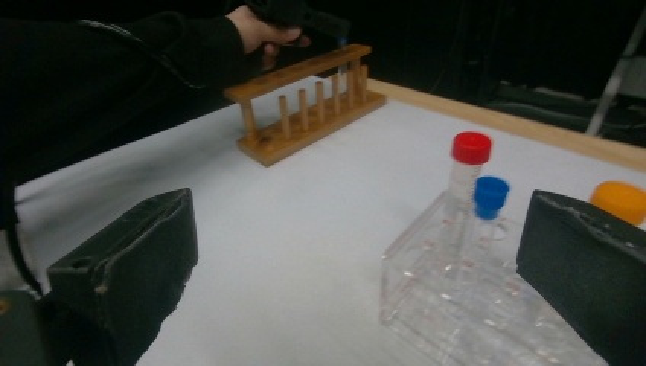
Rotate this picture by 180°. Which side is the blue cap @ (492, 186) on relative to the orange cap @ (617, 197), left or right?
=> right
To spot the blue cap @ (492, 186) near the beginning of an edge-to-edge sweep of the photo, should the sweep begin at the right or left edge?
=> right
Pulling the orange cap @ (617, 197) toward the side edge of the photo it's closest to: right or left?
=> right
